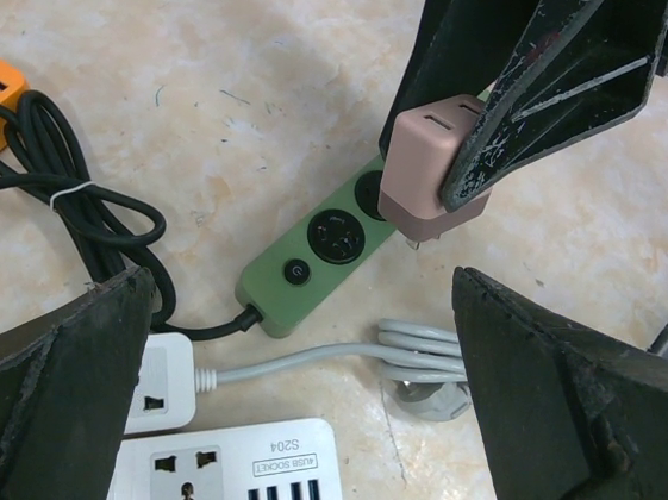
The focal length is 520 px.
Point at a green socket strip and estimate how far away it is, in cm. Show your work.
Position in the image: (312, 258)
Opposite edges: (300, 221), (351, 273)
Apparent span = √((351 - 300)² + (273 - 221)²) = 73 px
Real span ≈ 4.5 cm
Depth = focal length × real span / apparent span = 520 × 4.5 / 73 = 32.1 cm
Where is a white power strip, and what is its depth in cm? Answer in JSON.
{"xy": [269, 461], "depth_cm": 25.9}
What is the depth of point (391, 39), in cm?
43.9
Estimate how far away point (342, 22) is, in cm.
43.6
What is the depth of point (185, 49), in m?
0.392
